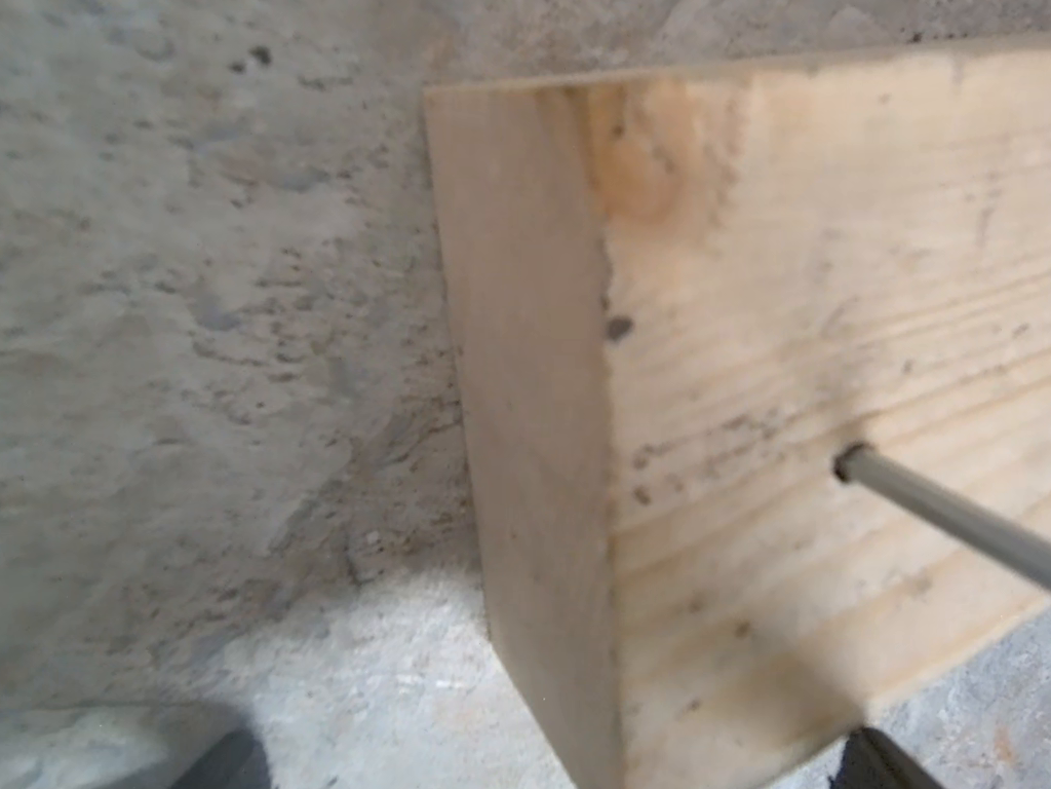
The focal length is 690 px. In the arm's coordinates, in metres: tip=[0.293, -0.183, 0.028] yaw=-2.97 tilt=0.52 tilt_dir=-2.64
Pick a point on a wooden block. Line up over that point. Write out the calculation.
Wooden block: at (772, 260)
Where the gripper would land: (504, 670)
Offset right in the picture ~ 0.008 m
Offset up in the picture ~ 0.067 m
Picture right, in the arm's axes = (cos(yaw), sin(yaw)) = (cos(-2.97), sin(-2.97)) = (-0.985, -0.171)
Picture up, in the arm's axes = (-sin(yaw), cos(yaw)) = (0.171, -0.985)
Move = offset right * picture right + offset up * picture up = 0.008 * (-0.985, -0.171) + 0.067 * (0.171, -0.985) = (0.004, -0.067) m
Target = tip + move = (0.293, -0.183) + (0.004, -0.067) = (0.297, -0.250) m
Length of the move = sqrt(0.004**2 + (-0.067)**2) = 0.067 m
Lined up before moving (within 0.02 m)? 0.067 >= 0.02, so no
